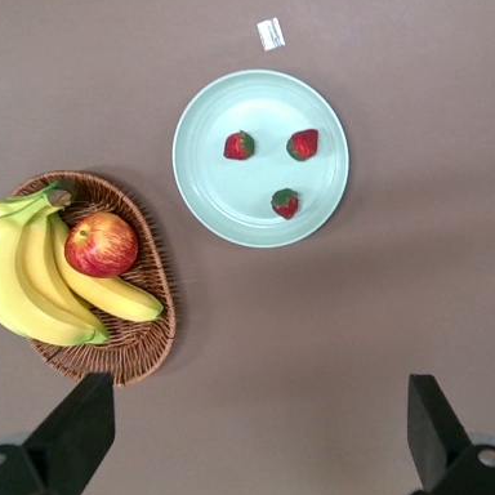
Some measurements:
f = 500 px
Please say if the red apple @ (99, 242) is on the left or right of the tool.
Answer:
left
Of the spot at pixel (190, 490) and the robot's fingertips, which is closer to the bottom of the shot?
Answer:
the spot at pixel (190, 490)
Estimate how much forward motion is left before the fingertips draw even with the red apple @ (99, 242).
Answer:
0.379 meters
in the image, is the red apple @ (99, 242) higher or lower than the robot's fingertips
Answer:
higher
